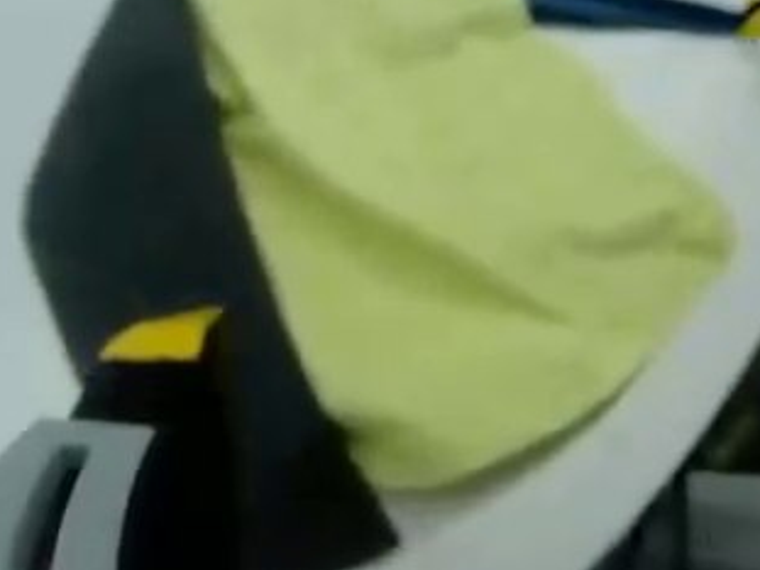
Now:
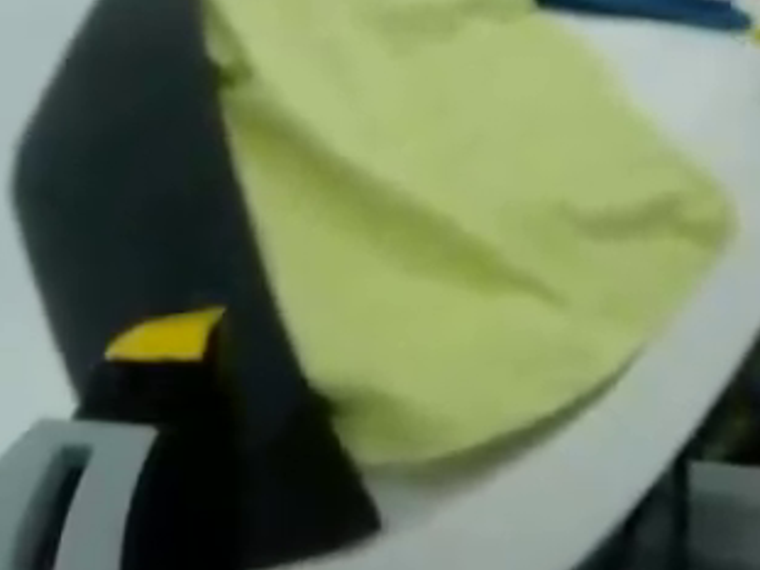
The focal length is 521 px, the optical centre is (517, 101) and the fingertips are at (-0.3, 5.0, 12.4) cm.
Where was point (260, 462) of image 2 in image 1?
[263, 470]
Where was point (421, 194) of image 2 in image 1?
[426, 222]
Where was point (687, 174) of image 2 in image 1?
[684, 187]
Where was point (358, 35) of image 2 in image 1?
[356, 60]
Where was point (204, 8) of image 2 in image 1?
[202, 40]
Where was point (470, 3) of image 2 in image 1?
[466, 22]
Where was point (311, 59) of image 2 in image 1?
[311, 88]
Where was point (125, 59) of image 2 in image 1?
[127, 95]
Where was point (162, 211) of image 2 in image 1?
[173, 248]
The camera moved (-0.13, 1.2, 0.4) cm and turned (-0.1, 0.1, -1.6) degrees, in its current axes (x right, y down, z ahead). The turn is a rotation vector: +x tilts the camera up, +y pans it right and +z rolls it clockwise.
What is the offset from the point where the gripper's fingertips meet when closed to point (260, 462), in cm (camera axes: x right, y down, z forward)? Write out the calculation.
Same point in image 1: (263, 470)
Lens distortion: too large to triangulate
Depth ≈ 12.8 cm
Right of the camera ≈ -8.6 cm
Down from the camera ≈ 12.1 cm
Offset = (right, down, depth) − fingertips = (-8.6, 12.1, 12.8) − (-0.3, 5.0, 12.4) = (-8.3, 7.1, 0.4) cm
Between the fingers? no
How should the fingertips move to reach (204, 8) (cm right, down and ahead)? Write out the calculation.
Same point in image 1: (202, 40)
Lens distortion: too large to triangulate
Depth ≈ 24.6 cm
Right of the camera ≈ -17.2 cm
Down from the camera ≈ -5.1 cm
Offset = (right, down, depth) − fingertips = (-17.2, -5.1, 24.6) − (-0.3, 5.0, 12.4) = (-16.9, -10.1, 12.2) cm
Between the fingers? no
